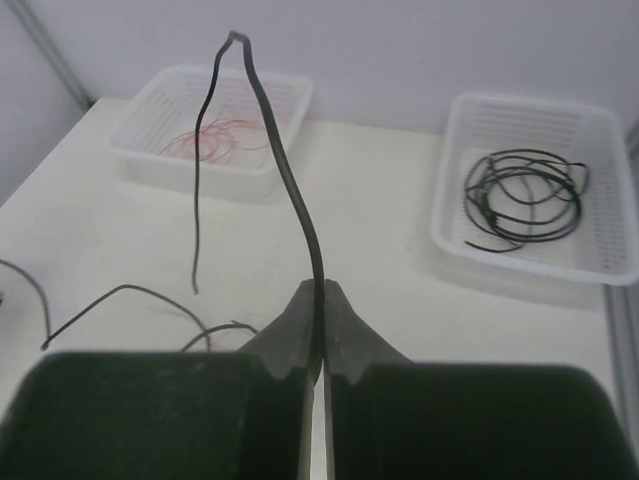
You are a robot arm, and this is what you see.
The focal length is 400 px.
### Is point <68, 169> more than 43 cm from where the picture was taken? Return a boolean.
true

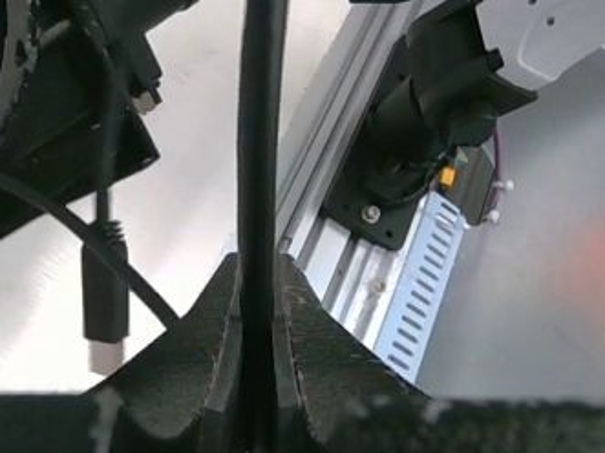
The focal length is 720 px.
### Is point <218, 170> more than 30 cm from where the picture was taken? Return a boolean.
true

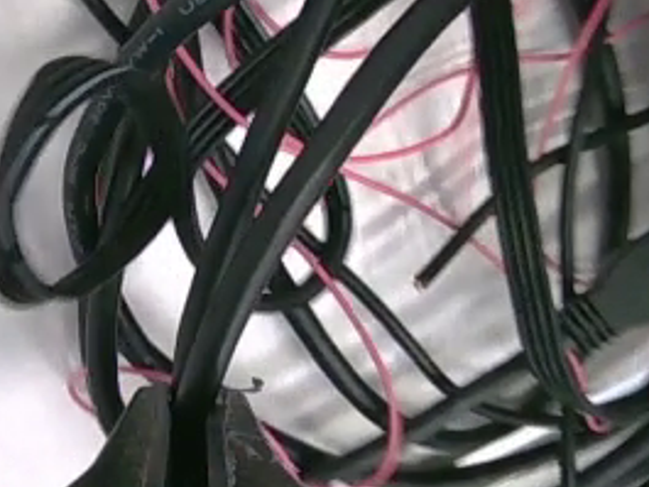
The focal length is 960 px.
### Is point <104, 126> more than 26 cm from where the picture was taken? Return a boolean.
false

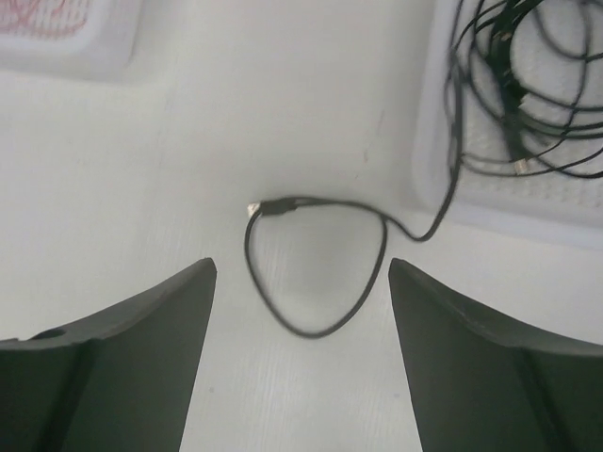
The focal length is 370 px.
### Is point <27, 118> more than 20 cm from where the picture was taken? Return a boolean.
true

